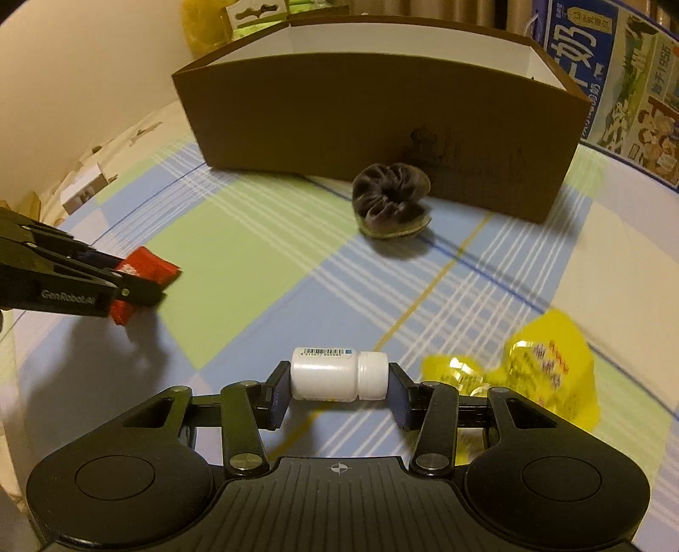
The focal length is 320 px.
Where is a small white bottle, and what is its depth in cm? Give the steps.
Position in the image: (321, 374)
Edge pixels: (338, 401), (340, 348)
Apparent size = sqrt((340 - 338)^2 + (401 - 348)^2) = 53 px
Actual size ≈ 2.3 cm
Distance from the camera = focal length * actual size / apparent size = 320 * 2.3 / 53 = 13.9 cm
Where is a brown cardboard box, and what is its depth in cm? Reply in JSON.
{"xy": [319, 96], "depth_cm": 20.3}
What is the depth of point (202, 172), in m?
0.312
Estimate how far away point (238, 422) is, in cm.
7.3
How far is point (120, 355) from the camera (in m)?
0.188
